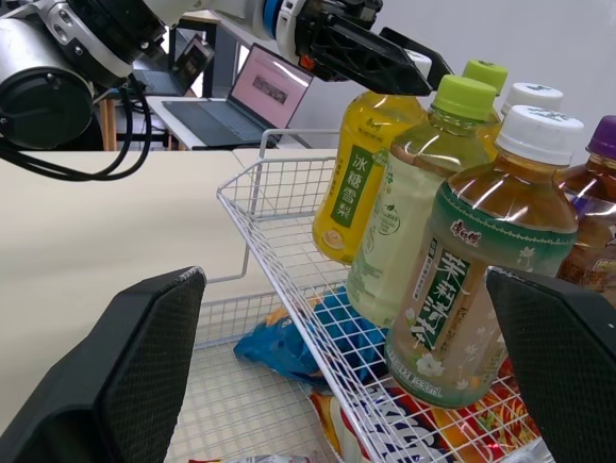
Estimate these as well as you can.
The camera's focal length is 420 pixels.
> the spot at pixel (595, 257) or the spot at pixel (231, 273) nearer to camera
the spot at pixel (595, 257)
> What's the depth to the spot at pixel (463, 213)?
about 18.8 cm
> Find the depth of the spot at pixel (392, 127).
about 26.5 cm
